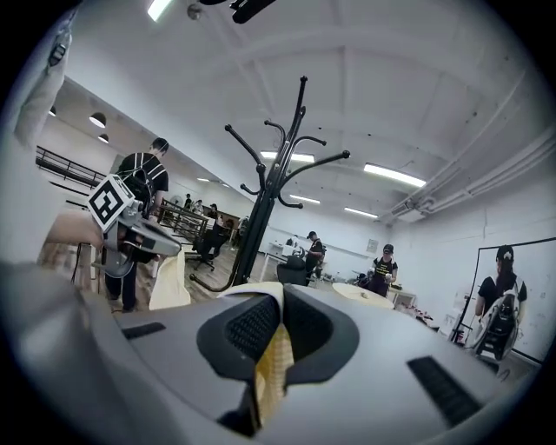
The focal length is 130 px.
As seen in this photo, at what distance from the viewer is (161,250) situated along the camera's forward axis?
0.193 metres

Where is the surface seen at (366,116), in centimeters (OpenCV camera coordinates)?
(150.7, -191.3, 171.2)

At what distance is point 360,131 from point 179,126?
3708 mm

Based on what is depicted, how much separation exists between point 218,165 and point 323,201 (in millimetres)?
4233

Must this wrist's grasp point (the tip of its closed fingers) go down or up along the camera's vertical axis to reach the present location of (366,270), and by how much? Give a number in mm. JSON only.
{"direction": "down", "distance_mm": 1966}

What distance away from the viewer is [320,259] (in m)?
3.058

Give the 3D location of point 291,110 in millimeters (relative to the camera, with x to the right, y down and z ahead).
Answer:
(195, -2304, 2207)

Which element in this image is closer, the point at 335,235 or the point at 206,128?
the point at 206,128

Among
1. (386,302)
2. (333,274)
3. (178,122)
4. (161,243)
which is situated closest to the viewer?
(161,243)

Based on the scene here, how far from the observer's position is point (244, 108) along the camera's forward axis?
2.293m

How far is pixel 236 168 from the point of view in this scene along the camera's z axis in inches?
155.84

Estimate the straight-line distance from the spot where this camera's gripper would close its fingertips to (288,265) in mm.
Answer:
1599

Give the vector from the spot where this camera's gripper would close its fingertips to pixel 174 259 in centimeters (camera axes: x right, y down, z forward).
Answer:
(-21.3, 2.2, 11.1)

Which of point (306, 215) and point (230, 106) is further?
point (306, 215)

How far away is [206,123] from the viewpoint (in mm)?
2463

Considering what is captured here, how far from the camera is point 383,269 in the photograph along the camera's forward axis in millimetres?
1918

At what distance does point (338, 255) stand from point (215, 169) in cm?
552.0

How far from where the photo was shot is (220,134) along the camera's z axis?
292.1cm

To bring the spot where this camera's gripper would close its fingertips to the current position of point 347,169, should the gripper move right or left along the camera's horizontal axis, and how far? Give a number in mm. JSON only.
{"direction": "right", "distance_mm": 1793}

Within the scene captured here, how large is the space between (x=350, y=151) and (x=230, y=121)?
307.5 cm

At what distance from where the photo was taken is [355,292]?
1659mm

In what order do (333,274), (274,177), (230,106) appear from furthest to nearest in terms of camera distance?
(333,274), (230,106), (274,177)

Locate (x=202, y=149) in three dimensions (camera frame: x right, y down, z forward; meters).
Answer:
(-1.912, -1.783, 2.638)

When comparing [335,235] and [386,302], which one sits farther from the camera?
[335,235]

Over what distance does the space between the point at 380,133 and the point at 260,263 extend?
16.116 ft

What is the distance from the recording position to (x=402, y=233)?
3.658m

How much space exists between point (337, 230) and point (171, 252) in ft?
19.121
